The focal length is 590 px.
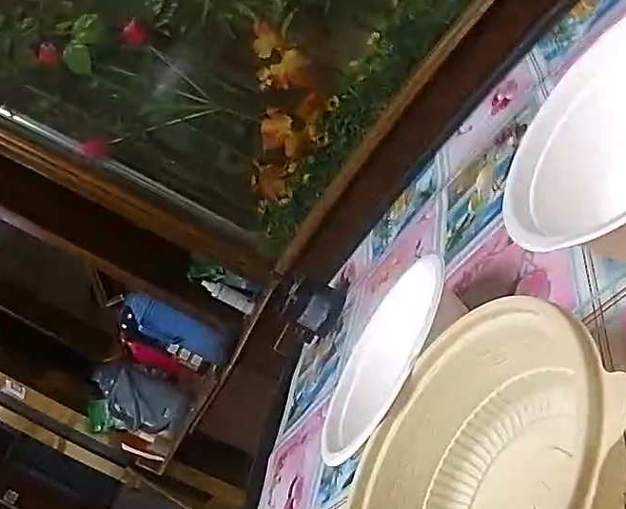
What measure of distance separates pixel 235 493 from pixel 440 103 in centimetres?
174.8

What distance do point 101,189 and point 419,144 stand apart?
2.926 ft

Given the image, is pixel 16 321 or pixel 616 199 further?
pixel 16 321

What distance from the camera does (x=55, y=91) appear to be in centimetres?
152.5

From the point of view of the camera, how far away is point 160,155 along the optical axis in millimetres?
1615

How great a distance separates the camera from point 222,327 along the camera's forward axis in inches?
71.61

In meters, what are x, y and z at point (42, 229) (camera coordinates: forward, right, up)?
(1.733, -0.859, 0.119)

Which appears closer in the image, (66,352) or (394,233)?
(394,233)

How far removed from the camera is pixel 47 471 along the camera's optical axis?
364.4cm

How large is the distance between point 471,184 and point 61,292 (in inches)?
91.97

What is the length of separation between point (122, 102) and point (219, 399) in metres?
0.942

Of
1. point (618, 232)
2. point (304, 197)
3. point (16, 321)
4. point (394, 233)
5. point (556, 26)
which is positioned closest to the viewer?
point (618, 232)

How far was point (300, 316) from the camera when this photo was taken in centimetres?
66.9

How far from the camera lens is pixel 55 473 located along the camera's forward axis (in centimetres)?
367.9

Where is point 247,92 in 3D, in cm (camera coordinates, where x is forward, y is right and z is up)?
(144.4, -17.0, 41.4)

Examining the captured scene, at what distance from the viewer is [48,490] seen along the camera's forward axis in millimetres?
3545

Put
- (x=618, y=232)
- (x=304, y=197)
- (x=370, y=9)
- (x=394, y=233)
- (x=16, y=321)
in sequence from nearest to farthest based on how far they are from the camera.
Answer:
(x=618, y=232) < (x=394, y=233) < (x=370, y=9) < (x=304, y=197) < (x=16, y=321)

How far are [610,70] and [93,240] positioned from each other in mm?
1749

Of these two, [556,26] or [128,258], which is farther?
[128,258]

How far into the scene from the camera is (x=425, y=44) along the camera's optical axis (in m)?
1.263

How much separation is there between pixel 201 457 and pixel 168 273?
2.878 ft

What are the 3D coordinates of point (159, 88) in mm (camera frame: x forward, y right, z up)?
(1483, -410, 451)

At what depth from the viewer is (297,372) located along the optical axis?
2.328ft
